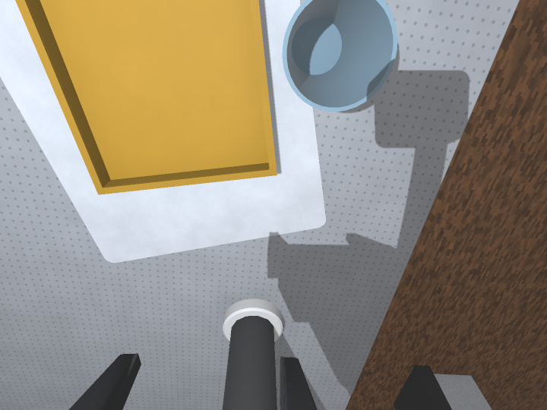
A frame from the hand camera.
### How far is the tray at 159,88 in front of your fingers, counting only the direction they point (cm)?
I'd say 25.0 cm.

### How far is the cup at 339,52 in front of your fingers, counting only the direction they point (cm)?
I'd say 25.7 cm.

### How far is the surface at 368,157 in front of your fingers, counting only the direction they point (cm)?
I'd say 26.4 cm.

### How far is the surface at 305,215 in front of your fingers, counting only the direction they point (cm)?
I'd say 26.0 cm.

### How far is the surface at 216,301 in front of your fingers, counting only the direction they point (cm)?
I'd say 25.5 cm.

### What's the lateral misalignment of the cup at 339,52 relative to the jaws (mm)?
Estimate: 85 mm to the right.

